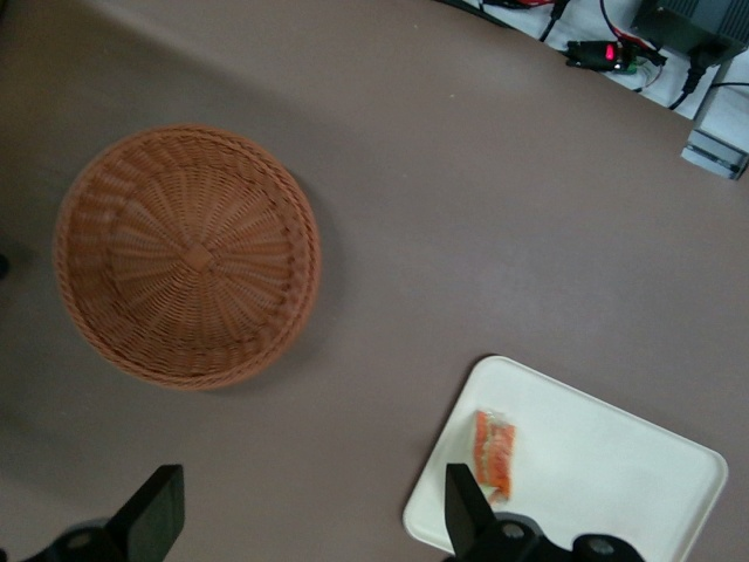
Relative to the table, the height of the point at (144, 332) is eighteen millimetres.
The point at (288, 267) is nineteen millimetres above the table.
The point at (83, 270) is thirty-four millimetres above the table.
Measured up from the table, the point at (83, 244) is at thirty-three millimetres.
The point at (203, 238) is twenty-one millimetres above the table.
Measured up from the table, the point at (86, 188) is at forty-nine millimetres.
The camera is five hundred sixty-six millimetres above the table.
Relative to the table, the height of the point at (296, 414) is zero millimetres.
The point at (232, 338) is eighteen millimetres above the table.
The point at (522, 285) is zero millimetres above the table.
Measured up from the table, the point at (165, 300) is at sixteen millimetres.
